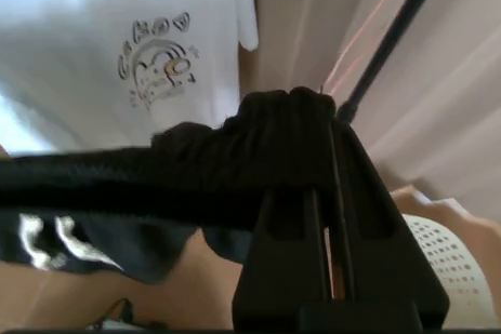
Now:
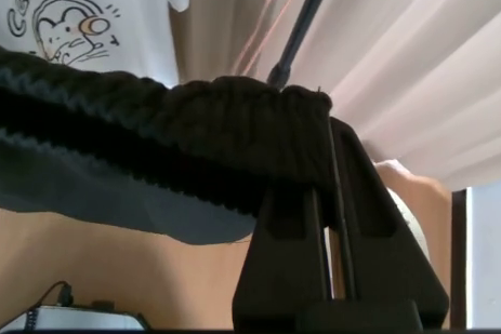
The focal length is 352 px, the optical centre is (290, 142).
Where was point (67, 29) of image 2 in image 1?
[155, 71]
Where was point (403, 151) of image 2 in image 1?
[462, 191]
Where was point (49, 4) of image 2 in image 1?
[145, 50]
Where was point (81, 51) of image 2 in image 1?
[163, 89]
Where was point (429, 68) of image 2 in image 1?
[493, 108]
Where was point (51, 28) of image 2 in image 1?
[143, 71]
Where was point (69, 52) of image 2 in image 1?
[154, 91]
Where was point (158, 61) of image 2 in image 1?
[225, 95]
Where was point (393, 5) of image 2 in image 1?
[457, 47]
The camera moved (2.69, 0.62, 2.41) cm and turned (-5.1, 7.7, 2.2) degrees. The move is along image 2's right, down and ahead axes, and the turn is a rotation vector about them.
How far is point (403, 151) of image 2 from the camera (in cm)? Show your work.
Match in image 1: (462, 191)
Lens distortion: small
Corrected for the turn = (462, 191) rotated by (5.1, -7.7, -2.2) degrees = (407, 152)
Disparity in x = 407 - 403 = 4 px, too small to triangulate
Depth by eye ≈ 136.0 cm
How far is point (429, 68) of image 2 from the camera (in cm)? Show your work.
Match in image 1: (493, 108)
Lens distortion: small
Corrected for the turn = (493, 108) rotated by (5.1, -7.7, -2.2) degrees = (434, 73)
Disparity in x = 434 - 429 = 5 px, too small to triangulate
Depth by eye ≈ 84.1 cm
